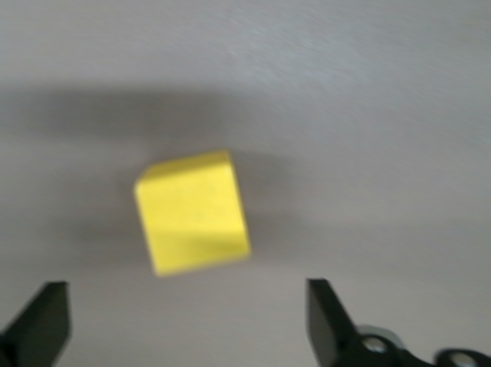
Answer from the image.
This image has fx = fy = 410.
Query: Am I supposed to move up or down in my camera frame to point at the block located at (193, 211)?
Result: up
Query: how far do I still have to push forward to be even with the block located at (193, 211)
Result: 3.1 cm
